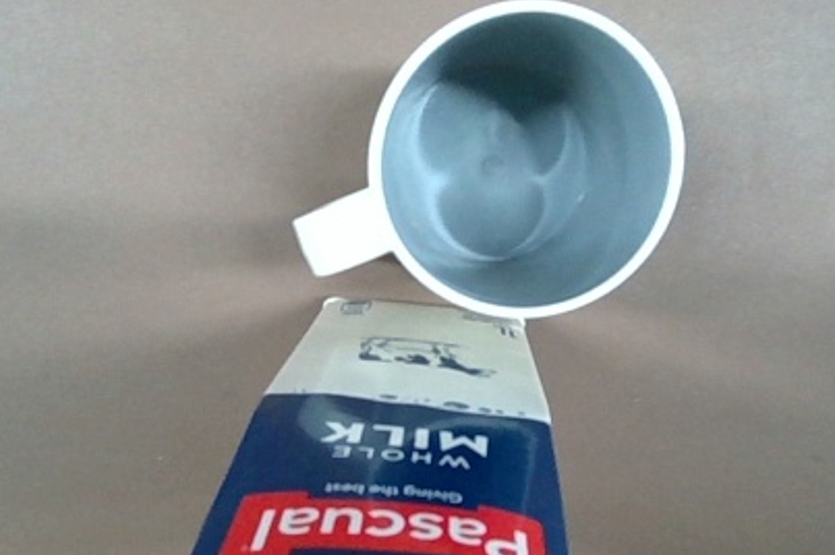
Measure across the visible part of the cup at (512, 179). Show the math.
Physical size ≈ 8.1 cm
Endpoints: (436, 293), (617, 25)
Apparent size = √((617 − 436)² + (293 − 25)²) = 323 px
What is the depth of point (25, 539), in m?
0.336
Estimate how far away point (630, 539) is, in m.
0.342
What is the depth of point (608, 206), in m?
0.265
